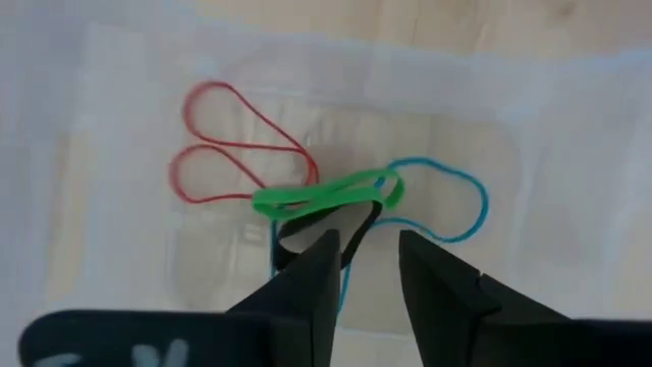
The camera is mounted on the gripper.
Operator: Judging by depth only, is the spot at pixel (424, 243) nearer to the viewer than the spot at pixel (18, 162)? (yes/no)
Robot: yes
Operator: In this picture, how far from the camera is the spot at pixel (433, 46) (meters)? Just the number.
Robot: 0.163
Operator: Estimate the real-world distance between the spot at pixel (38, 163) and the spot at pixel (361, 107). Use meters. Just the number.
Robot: 0.162
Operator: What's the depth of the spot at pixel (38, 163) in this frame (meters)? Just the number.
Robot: 0.162
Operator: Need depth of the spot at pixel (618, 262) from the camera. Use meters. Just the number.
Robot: 0.172
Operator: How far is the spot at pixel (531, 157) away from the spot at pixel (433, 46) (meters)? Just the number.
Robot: 0.075
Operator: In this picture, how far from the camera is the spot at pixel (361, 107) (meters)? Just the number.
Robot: 0.162
